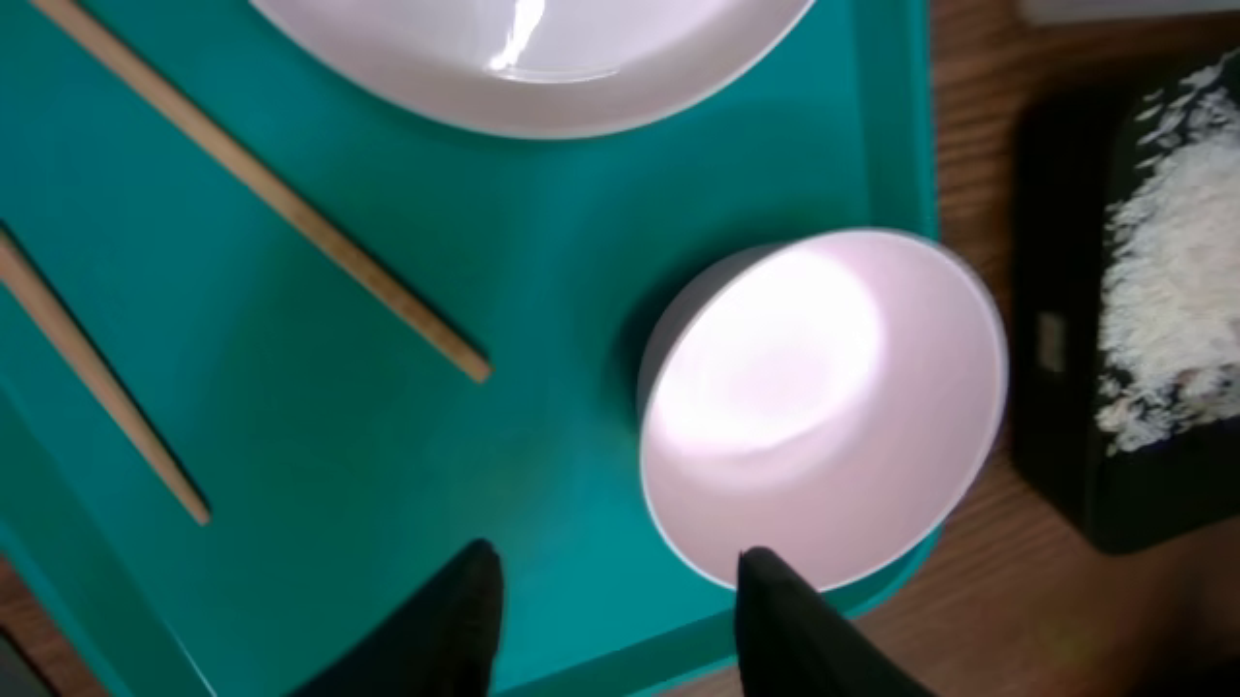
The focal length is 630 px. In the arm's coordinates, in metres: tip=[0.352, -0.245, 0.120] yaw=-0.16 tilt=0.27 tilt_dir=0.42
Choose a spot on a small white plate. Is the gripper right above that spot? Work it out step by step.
Small white plate: pixel (824, 405)
Going straight down, the gripper lands at: (536, 341)
Offset right in the picture: about 0.105 m
Offset up in the picture: about -0.029 m
Picture right, in the arm's axes = (cos(yaw), sin(yaw)) = (cos(-0.16), sin(-0.16)) = (0.987, -0.159)
Picture up, in the arm's axes = (-sin(yaw), cos(yaw)) = (0.159, 0.987)
Move = offset right * picture right + offset up * picture up = 0.105 * (0.987, -0.159) + (-0.029) * (0.159, 0.987) = (0.099, -0.045) m
New position = tip + move = (0.352, -0.245) + (0.099, -0.045) = (0.451, -0.290) m
Distance to move = sqrt(0.099^2 + (-0.045)^2) = 0.109 m
Lined up (within 0.02 m)? 0.109 >= 0.02, so no
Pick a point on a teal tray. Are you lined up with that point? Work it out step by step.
Teal tray: pixel (291, 483)
Going straight down, the gripper lands at: (536, 341)
Offset right in the picture: about -0.082 m
Offset up in the picture: about -0.044 m
Picture right, in the arm's axes = (cos(yaw), sin(yaw)) = (cos(-0.16), sin(-0.16)) = (0.987, -0.159)
Picture up, in the arm's axes = (-sin(yaw), cos(yaw)) = (0.159, 0.987)
Move = offset right * picture right + offset up * picture up = -0.082 * (0.987, -0.159) + (-0.044) * (0.159, 0.987) = (-0.088, -0.030) m
New position = tip + move = (0.352, -0.245) + (-0.088, -0.030) = (0.264, -0.275) m
Distance to move = sqrt((-0.088)^2 + (-0.030)^2) = 0.093 m
Lined up (within 0.02 m)? 0.093 >= 0.02, so no
